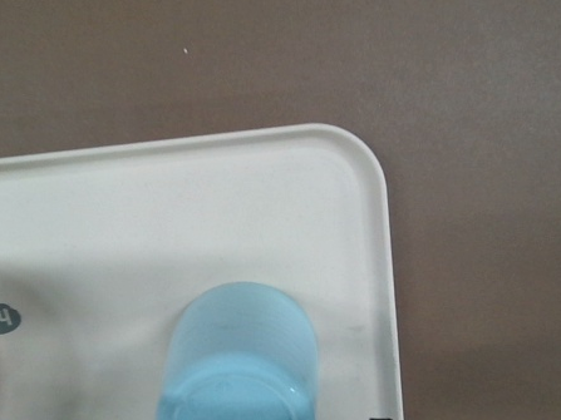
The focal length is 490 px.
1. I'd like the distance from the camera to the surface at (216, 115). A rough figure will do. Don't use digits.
Twenty-four centimetres
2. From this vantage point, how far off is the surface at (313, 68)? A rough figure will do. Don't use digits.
Twenty-four centimetres
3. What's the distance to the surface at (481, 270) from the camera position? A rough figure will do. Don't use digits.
Twenty-five centimetres
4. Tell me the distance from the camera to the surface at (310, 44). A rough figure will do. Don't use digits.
Twenty-four centimetres
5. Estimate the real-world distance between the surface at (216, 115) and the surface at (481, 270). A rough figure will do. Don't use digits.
Fifteen centimetres
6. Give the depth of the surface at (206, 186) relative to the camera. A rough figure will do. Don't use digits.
Twenty-four centimetres
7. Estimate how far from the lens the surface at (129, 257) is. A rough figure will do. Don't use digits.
Twenty-four centimetres
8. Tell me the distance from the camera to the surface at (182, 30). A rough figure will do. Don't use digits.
Twenty-four centimetres
